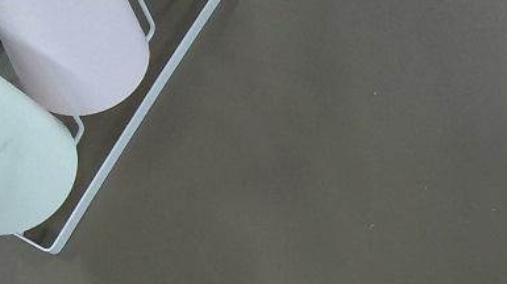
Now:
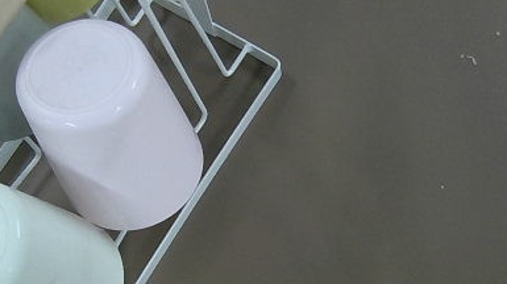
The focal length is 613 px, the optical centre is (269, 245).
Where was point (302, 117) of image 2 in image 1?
[244, 31]
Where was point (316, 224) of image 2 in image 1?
[259, 128]
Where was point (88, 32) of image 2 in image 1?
out of view
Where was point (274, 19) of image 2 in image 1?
out of view
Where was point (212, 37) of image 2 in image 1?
out of view
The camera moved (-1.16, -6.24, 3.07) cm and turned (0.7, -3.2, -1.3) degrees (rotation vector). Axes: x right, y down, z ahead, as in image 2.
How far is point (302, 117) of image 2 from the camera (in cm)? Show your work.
Match in image 1: (244, 31)
Lens distortion: small
Corrected for the turn = (244, 31) rotated by (-0.7, 3.2, 1.3) degrees = (283, 39)
Shift in y = 39 - 117 = -78 px
Pixels from centre = 39 - 245 = -206 px
Depth = (focal length · move down - pixels from centre · move ahead) / shift = (613 · (-6.24) - (-206) · 3.07) / (-78) = (-3825.12 - (-632.42)) / (-78) = -3192.7 / (-78) = 40.9 cm
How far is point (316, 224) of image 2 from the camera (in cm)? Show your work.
Match in image 1: (259, 128)
Lens distortion: small
Corrected for the turn = (259, 128) rotated by (-0.7, 3.2, 1.3) degrees = (296, 136)
Shift in y = 136 - 224 = -88 px
Pixels from centre = 136 - 245 = -109 px
Depth = (focal length · move down - pixels from centre · move ahead) / shift = (613 · (-6.24) - (-109) · 3.07) / (-88) = (-3825.12 - (-334.63)) / (-88) = -3490.49 / (-88) = 39.7 cm
